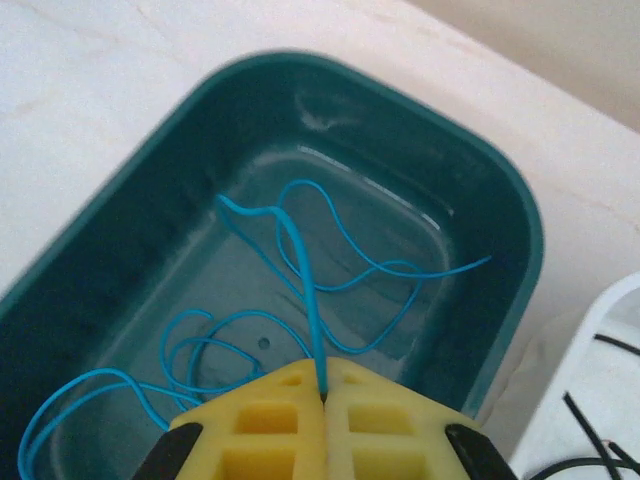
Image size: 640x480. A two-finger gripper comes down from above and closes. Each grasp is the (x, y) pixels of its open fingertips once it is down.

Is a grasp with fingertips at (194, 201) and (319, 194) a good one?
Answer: No

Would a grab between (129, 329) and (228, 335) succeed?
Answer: No

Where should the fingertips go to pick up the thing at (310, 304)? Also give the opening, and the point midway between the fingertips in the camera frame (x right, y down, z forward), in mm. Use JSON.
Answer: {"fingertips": [[271, 300], [347, 290]], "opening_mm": 27, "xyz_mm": [-3, 19, 136]}

